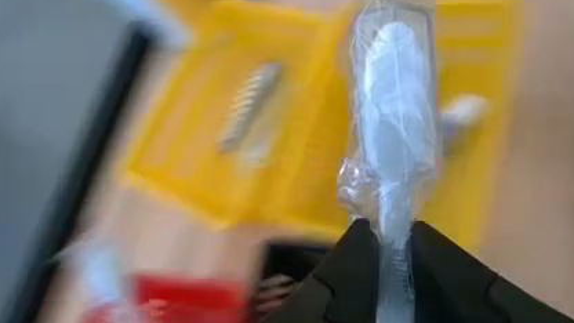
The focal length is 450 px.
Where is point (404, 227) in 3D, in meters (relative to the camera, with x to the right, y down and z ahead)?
(0.027, 0.015, 0.098)

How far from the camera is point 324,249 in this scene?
0.787 ft

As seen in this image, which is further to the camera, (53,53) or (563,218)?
(53,53)

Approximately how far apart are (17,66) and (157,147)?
2.22m

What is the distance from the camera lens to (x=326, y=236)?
24.0cm

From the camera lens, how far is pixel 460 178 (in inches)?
10.44

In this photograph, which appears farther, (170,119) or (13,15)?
(13,15)

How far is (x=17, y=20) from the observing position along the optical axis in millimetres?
2378

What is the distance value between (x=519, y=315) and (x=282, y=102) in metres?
0.30

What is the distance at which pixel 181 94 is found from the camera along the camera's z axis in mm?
348

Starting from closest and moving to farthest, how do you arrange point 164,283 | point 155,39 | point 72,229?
point 164,283 < point 72,229 < point 155,39

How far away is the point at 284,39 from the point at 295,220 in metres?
0.15

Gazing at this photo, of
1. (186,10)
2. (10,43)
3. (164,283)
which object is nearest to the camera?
(164,283)

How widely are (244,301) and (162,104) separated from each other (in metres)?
0.16

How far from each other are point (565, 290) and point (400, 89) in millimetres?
194

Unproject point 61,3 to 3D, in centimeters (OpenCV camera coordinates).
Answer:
(-104.6, -74.2, 226.5)

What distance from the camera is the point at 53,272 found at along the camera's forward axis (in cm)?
40.4

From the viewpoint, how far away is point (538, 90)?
0.866 feet

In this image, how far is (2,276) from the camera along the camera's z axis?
172.2 centimetres

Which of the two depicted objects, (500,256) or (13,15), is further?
(13,15)

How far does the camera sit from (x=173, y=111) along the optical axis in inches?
13.69

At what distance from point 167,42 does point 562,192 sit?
0.35m

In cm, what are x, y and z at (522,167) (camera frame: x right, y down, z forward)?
(14.2, 0.4, 25.3)
